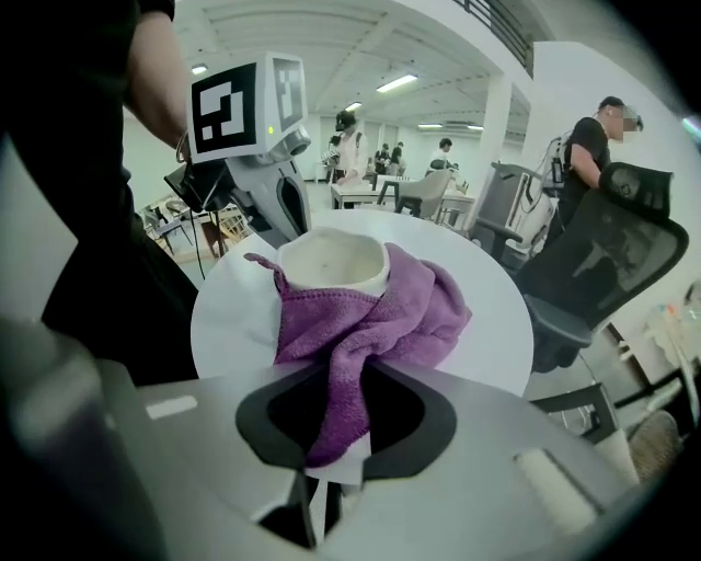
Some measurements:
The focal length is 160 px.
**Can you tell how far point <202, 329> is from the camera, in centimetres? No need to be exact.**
around 17 centimetres

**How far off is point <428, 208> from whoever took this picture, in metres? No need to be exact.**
around 0.89 metres

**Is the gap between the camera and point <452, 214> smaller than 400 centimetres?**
yep

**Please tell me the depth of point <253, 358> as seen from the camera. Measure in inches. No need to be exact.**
around 6 inches

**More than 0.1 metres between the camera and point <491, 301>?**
yep

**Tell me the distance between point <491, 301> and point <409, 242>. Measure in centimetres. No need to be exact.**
around 19 centimetres

